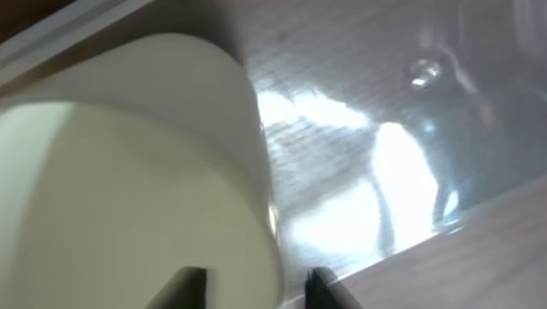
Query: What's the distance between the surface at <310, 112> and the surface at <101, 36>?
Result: 3.2 in.
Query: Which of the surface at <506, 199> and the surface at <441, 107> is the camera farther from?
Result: The surface at <506, 199>.
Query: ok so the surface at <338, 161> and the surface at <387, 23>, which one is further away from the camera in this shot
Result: The surface at <338, 161>.
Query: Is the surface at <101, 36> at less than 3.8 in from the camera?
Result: No.
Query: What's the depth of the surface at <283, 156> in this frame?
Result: 7.8 in.
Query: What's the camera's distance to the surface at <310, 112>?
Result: 7.4 in.
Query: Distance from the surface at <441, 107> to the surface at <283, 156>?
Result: 2.6 in.
